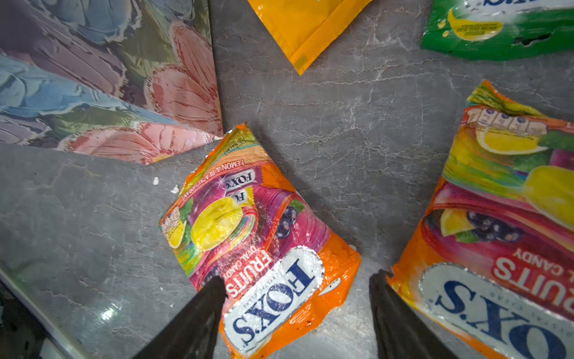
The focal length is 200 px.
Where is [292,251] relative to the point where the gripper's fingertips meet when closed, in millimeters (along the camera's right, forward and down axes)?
(0, 47, 0)

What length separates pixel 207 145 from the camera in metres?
0.218

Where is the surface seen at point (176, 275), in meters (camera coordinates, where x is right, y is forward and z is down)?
(-0.122, 0.213, 0.099)

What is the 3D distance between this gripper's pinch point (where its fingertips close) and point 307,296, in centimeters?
5.7

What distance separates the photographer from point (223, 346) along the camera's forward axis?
0.189m

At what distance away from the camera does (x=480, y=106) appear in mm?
136

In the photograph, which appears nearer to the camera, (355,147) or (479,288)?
(479,288)

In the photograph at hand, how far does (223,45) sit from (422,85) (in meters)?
0.202

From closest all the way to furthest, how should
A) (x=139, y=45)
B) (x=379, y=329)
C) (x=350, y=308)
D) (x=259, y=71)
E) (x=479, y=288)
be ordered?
(x=379, y=329) → (x=479, y=288) → (x=139, y=45) → (x=350, y=308) → (x=259, y=71)

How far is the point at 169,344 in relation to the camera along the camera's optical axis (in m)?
0.065

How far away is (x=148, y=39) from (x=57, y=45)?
6.2cm

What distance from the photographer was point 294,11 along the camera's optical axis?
0.480 feet

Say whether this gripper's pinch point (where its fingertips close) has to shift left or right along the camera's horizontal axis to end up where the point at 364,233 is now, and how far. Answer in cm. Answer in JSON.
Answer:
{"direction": "right", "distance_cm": 5.9}

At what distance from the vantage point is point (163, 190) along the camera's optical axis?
0.749 feet

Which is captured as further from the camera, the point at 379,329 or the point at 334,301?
the point at 334,301

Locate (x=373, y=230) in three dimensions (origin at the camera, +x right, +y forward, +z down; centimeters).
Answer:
(6.7, 16.5, 4.2)

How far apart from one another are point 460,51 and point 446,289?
159 mm

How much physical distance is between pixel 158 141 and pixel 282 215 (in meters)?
0.139

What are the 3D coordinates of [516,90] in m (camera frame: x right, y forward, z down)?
(0.164, 0.147, -0.057)

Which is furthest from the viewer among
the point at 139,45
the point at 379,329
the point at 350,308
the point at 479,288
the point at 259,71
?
the point at 259,71

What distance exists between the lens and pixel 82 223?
0.260 m

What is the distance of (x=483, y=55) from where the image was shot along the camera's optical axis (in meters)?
0.151

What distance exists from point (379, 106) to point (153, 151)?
0.733ft

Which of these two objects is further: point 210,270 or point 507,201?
point 210,270

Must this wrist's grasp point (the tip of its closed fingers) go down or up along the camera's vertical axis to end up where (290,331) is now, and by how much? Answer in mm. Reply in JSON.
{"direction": "down", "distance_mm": 58}

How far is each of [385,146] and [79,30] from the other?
8.12 inches

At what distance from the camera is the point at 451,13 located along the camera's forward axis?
0.145 m
